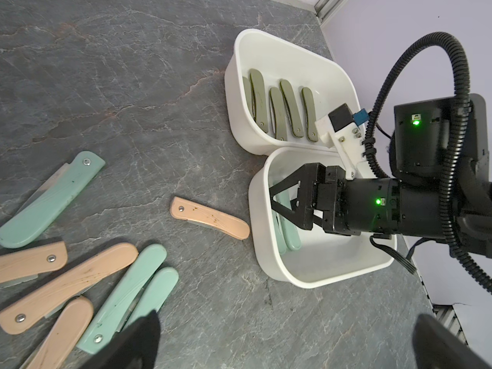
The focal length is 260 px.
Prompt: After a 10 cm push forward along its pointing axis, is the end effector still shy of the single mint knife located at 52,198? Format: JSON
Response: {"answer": true}

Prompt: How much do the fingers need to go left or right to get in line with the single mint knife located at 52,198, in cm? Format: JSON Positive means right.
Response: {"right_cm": -19.9}

